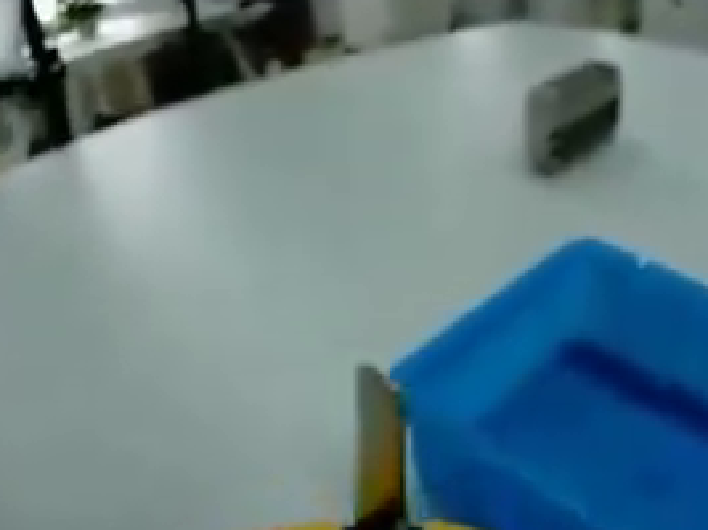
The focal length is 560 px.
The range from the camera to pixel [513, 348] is 22.4 cm.
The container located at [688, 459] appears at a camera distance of 18.7 cm.
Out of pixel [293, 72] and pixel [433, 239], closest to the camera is pixel [433, 239].
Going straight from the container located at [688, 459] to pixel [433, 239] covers 21.3 cm.
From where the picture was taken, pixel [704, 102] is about 56.5 cm away.
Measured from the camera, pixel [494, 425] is 22.2 cm away.
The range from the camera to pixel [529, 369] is 23.6 cm.
